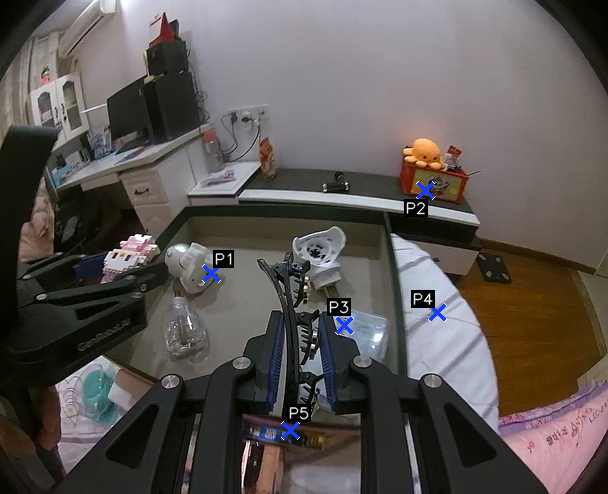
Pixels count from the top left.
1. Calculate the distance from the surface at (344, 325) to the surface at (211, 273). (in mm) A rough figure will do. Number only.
165
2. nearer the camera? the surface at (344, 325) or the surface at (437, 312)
surface at (344, 325)
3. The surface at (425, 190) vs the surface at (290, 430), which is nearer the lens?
surface at (290, 430)
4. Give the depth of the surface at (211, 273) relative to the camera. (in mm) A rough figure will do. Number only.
264
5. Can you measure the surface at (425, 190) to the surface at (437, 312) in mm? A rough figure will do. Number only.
982
